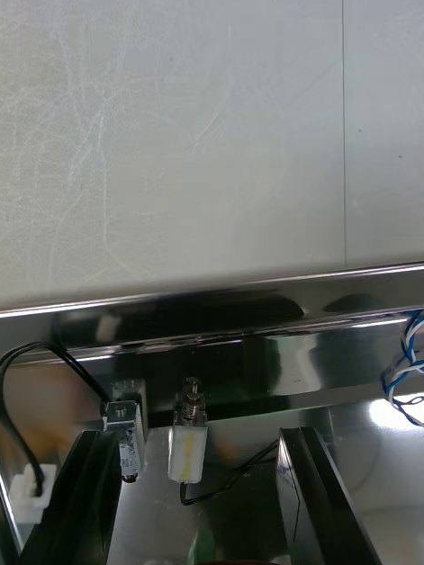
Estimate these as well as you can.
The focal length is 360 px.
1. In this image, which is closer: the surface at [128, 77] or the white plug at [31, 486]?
white plug at [31, 486]
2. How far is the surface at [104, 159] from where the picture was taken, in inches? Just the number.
4.0
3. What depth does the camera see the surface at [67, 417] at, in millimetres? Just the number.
121
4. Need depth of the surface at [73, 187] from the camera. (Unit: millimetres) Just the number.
103
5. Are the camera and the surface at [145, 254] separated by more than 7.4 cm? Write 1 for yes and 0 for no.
1
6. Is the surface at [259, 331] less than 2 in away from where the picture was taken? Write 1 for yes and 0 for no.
0
